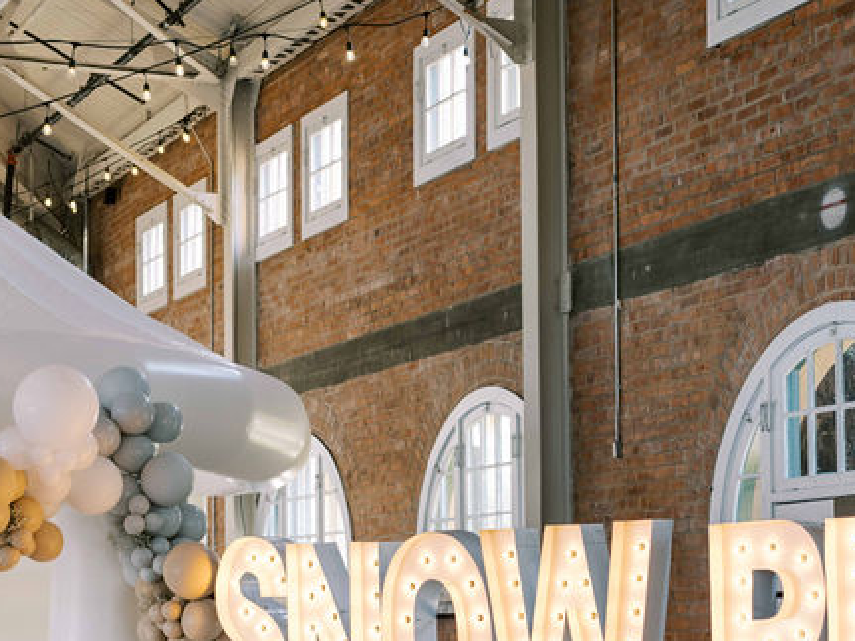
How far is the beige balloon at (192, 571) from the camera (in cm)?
750.0
